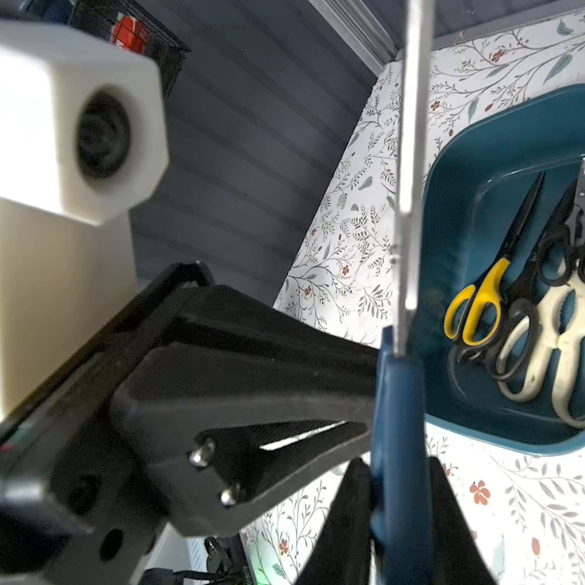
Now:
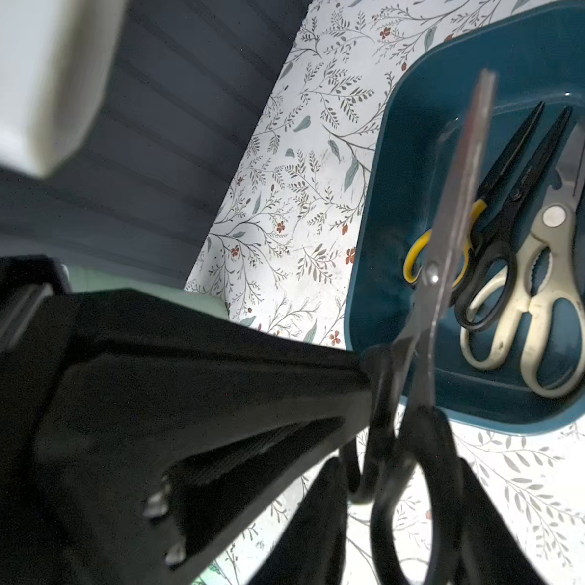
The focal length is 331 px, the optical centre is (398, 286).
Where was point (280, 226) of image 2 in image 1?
[345, 269]
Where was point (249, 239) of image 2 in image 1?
[319, 280]
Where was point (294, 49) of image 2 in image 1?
[360, 122]
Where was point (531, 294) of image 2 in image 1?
[559, 332]
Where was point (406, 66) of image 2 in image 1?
[452, 132]
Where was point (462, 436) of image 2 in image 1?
[501, 461]
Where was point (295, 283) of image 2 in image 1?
[356, 318]
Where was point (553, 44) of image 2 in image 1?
[573, 115]
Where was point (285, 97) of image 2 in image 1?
[352, 161]
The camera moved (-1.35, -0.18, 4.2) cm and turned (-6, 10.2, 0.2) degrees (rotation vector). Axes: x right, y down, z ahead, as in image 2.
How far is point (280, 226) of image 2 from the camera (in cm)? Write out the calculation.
In image 1: (345, 269)
Lens distortion: small
Corrected for the turn = (345, 269) rotated by (6, -10.2, -0.2) degrees = (281, 233)
Disparity in y = 233 - 226 = 7 px, too small to triangulate
Estimated depth: about 40.7 cm
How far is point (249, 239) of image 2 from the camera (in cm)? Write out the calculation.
In image 1: (319, 280)
Lens distortion: small
Corrected for the turn = (319, 280) rotated by (6, -10.2, -0.2) degrees = (252, 244)
Disparity in y = 244 - 239 = 5 px, too small to triangulate
Estimated depth: about 43.5 cm
